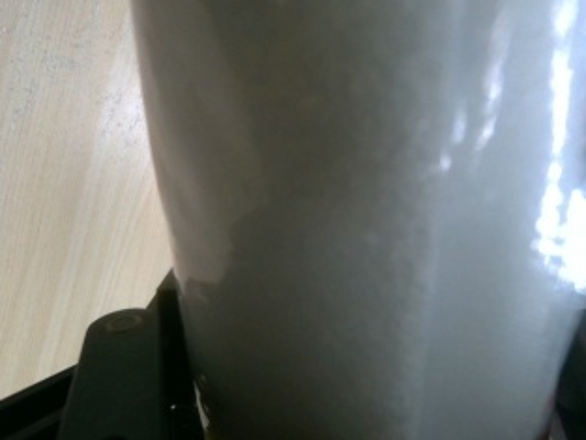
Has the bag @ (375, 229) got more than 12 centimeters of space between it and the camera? no
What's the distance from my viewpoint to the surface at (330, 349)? Estimated at 5.6 centimeters.
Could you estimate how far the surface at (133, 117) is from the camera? I'd say 24.2 centimeters.
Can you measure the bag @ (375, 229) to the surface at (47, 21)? That's roughly 18.5 centimeters.
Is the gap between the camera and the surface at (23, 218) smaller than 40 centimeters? yes
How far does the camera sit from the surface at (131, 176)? Roughly 25.7 centimeters.
